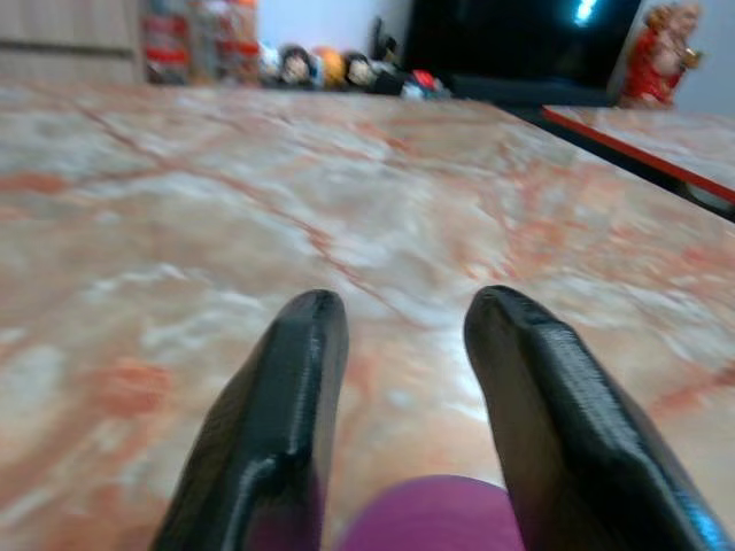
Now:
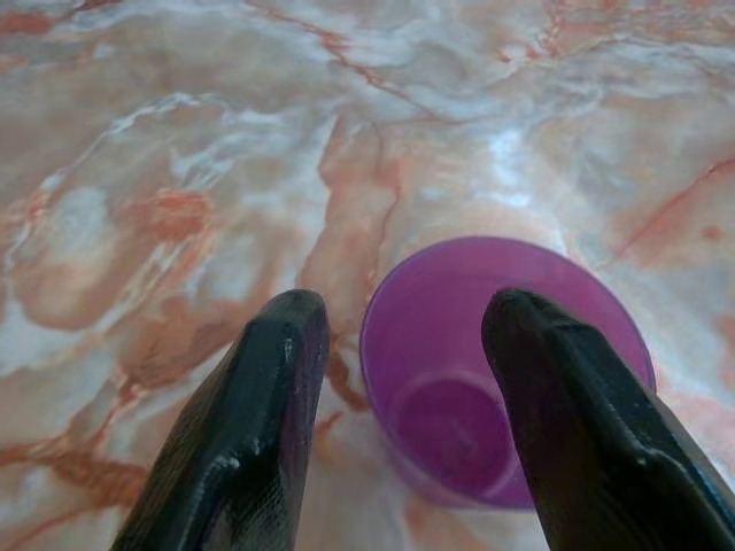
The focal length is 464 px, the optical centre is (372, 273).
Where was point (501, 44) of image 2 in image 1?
[467, 262]
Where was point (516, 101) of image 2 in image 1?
hidden
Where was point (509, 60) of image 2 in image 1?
[474, 276]
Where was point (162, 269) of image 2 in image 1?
[101, 450]
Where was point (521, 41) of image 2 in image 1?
[485, 262]
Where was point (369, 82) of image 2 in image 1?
[348, 279]
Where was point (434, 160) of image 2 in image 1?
[403, 363]
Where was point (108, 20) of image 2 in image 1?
[118, 190]
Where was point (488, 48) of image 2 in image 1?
[457, 264]
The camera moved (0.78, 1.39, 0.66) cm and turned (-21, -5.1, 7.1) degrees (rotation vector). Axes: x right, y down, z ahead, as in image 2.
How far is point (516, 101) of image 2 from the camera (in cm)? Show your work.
Same point in image 1: hidden, so can't triangulate
Depth by eye: about 31.5 cm
